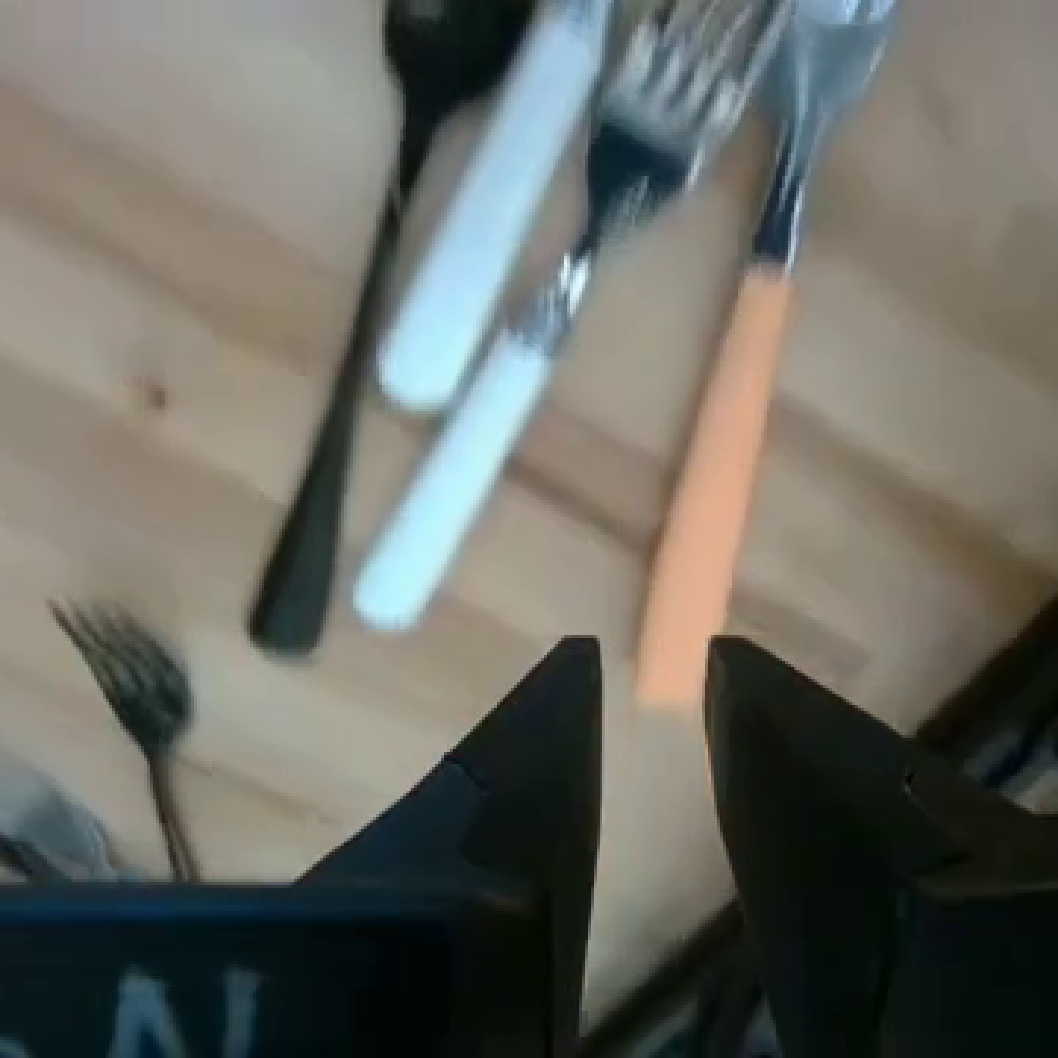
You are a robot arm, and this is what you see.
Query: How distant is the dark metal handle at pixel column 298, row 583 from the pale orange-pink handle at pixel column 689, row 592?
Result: 3.8 inches
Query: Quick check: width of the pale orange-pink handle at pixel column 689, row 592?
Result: 0.7 inches
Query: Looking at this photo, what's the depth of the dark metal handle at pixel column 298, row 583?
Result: 9.4 inches
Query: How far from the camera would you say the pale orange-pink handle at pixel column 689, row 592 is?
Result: 9.0 inches
